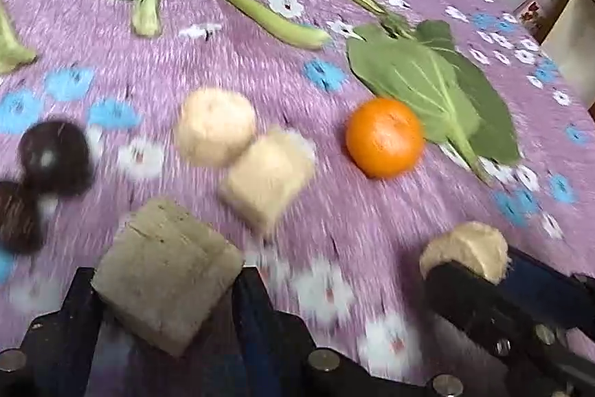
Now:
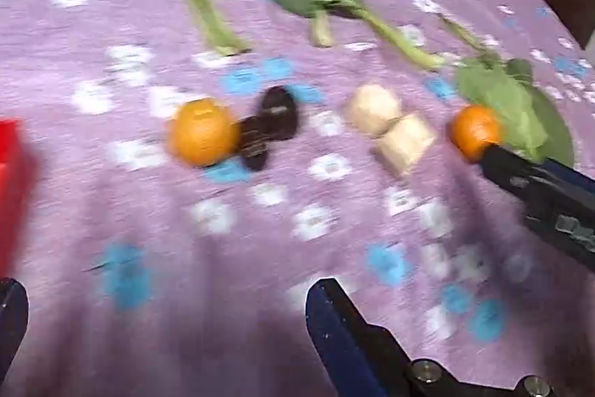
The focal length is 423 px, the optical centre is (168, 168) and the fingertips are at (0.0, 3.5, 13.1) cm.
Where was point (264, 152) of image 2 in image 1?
[36, 226]
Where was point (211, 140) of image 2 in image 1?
out of view
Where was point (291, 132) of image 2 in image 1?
[80, 185]
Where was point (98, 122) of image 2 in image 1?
out of view
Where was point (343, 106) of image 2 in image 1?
[168, 127]
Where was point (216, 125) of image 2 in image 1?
out of view
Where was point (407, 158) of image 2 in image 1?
[261, 210]
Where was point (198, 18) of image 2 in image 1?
out of view
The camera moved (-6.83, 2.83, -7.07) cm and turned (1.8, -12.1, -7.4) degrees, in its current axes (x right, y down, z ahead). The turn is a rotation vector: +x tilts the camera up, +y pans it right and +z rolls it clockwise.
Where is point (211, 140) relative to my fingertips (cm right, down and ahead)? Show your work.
Match in image 1: out of view, so can't triangulate
Depth ~ 19.4 cm
Right of the camera = (x - centre x) * depth / focal length = (211 - 168) * 19.4 / 423 = 2.0 cm
Down from the camera = (y - centre y) * depth / focal length = (140 - 168) * 19.4 / 423 = -1.3 cm
From the fingertips = (right, down, depth) - fingertips = (2.0, -1.3, 19.4) - (0.0, 3.5, 13.1) = (2.0, -4.8, 6.3) cm
If I closed now, would that point be between the fingertips? no
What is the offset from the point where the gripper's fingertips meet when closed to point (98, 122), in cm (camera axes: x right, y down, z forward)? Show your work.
Match in image 1: out of view, so can't triangulate
Depth ~ 22.4 cm
Right of the camera = (x - centre x) * depth / focal length = (98 - 168) * 22.4 / 423 = -3.7 cm
Down from the camera = (y - centre y) * depth / focal length = (122 - 168) * 22.4 / 423 = -2.4 cm
From the fingertips = (right, down, depth) - fingertips = (-3.7, -2.4, 22.4) - (0.0, 3.5, 13.1) = (-3.7, -5.9, 9.3) cm
If I closed now, would that point be between the fingertips? no
